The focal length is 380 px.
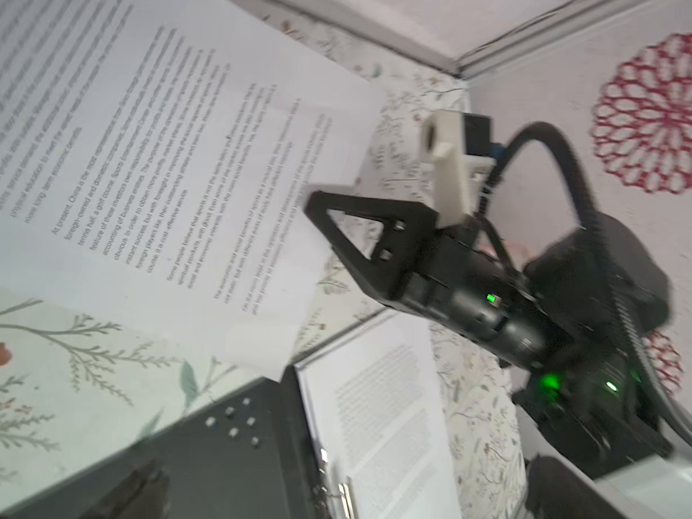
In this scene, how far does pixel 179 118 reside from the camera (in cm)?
27.0

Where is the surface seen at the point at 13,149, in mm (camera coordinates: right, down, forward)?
(-175, -54, 202)

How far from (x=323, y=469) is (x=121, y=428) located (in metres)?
0.170

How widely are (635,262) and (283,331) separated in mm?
249

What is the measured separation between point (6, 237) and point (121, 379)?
93 millimetres

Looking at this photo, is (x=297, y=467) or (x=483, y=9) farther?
(x=483, y=9)

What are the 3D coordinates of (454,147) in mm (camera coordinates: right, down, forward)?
(76, -73, 262)

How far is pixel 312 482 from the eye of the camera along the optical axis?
0.322m

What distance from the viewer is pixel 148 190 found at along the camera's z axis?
0.820 feet

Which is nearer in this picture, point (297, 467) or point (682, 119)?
point (297, 467)

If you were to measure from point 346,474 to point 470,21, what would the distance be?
0.608 m

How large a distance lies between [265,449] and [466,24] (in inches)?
24.16

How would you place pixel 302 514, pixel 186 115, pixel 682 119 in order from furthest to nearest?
pixel 682 119
pixel 302 514
pixel 186 115

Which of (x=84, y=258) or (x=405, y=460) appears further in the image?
(x=405, y=460)

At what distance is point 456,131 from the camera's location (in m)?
0.264

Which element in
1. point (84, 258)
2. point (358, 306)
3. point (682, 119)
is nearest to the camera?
point (84, 258)

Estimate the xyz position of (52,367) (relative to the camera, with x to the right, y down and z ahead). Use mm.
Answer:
(-157, 55, 205)

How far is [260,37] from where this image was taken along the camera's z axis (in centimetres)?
32.9

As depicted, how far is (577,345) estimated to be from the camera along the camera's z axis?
9.68 inches

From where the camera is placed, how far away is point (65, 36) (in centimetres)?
22.5

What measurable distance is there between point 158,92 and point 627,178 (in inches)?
25.98

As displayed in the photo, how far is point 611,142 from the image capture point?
590mm

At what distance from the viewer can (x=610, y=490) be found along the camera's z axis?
65.0 centimetres
